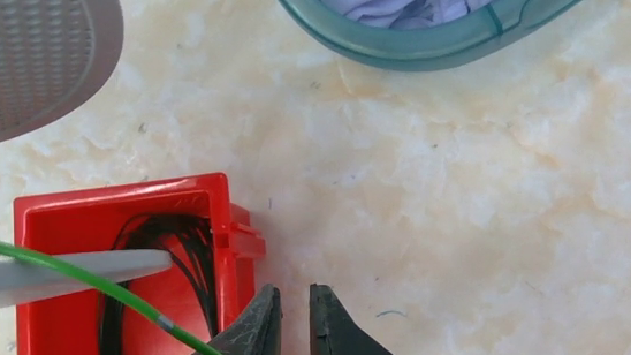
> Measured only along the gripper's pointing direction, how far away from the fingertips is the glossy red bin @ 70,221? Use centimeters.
10.0 cm or so.
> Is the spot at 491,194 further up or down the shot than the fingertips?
The spot at 491,194 is further up in the shot.
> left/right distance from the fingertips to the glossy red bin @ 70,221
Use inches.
Roughly 5.1 in to the left for the glossy red bin @ 70,221.
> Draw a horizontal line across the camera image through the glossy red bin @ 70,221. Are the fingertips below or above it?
In the camera image, the fingertips are below the glossy red bin @ 70,221.
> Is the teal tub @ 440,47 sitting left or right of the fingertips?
Right, judging by the image.
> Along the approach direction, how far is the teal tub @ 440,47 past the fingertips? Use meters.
About 0.136 m along the axis.
